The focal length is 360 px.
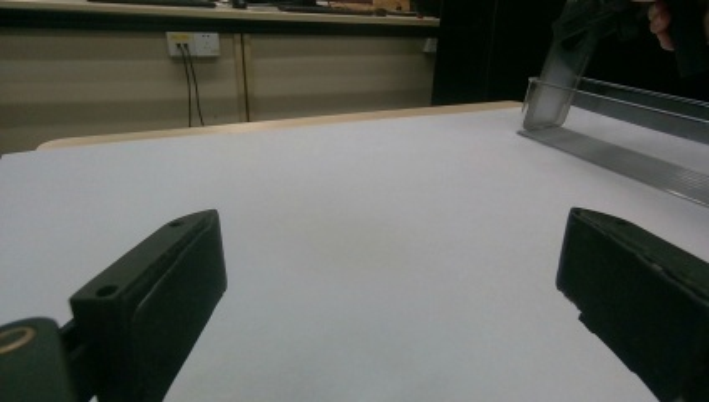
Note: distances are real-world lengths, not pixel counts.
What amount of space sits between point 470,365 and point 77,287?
8.55 inches

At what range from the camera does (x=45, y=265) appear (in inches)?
8.54

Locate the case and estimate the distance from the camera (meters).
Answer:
(555, 82), 0.461 meters

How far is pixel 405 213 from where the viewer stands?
0.968ft

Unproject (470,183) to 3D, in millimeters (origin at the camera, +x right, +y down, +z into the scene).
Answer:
(112, -17, 352)

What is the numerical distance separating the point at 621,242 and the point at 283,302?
0.168m

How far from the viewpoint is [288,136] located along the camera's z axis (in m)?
0.419

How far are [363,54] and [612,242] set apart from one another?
5.612 feet

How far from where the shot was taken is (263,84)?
1.493m

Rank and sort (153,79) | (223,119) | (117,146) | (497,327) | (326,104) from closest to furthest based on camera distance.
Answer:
(497,327), (117,146), (153,79), (223,119), (326,104)

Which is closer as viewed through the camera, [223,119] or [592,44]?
[592,44]

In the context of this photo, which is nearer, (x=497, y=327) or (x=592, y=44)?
(x=497, y=327)

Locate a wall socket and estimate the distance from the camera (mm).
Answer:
[194,44], 1266 mm

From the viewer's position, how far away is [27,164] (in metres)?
0.318

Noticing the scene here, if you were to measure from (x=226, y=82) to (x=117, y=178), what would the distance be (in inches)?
47.83

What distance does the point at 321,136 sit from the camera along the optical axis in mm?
427

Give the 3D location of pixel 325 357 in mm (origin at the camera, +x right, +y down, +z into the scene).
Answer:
(-14, 76, 176)

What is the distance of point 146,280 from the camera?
64 millimetres

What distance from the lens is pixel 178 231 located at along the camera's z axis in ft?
0.264
